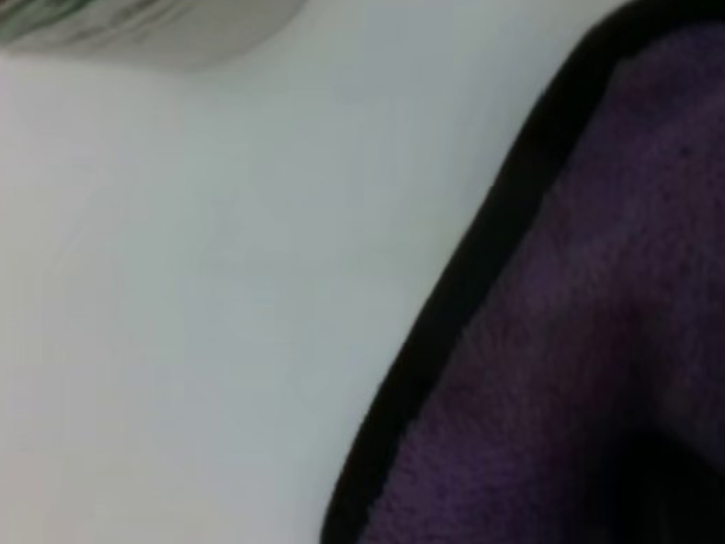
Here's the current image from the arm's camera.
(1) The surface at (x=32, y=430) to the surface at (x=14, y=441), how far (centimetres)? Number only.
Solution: 0.5
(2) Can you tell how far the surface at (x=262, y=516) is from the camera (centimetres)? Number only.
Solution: 16.7
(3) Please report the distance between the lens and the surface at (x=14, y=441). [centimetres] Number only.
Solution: 17.9
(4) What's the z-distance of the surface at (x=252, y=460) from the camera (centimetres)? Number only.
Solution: 16.7
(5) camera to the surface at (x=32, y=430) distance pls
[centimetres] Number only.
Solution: 17.8
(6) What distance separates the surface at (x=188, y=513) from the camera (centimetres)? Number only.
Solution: 17.1
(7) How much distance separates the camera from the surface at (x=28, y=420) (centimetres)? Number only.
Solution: 17.8
